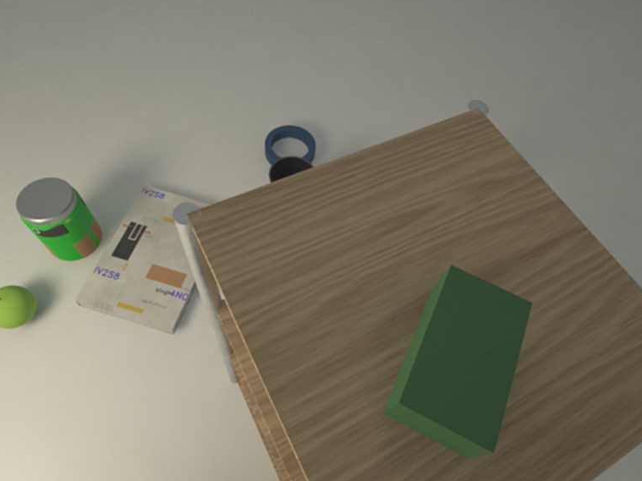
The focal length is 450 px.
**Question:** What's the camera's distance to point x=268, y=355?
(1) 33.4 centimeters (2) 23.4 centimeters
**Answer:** 2

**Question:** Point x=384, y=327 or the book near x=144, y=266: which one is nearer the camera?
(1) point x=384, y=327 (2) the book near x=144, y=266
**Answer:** 1

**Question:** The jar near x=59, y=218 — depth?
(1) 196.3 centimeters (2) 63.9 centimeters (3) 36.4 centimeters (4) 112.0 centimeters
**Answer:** 2

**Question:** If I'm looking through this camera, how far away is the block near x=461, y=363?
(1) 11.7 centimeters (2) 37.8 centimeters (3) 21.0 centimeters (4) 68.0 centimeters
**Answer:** 3

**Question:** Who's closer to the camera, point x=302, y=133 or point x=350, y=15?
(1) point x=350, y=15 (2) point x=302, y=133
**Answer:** 2

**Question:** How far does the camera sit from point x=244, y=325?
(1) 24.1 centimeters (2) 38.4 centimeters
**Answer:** 1

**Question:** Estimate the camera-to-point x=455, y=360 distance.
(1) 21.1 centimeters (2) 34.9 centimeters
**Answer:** 1

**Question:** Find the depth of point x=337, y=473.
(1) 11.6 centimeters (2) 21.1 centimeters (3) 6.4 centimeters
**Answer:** 2

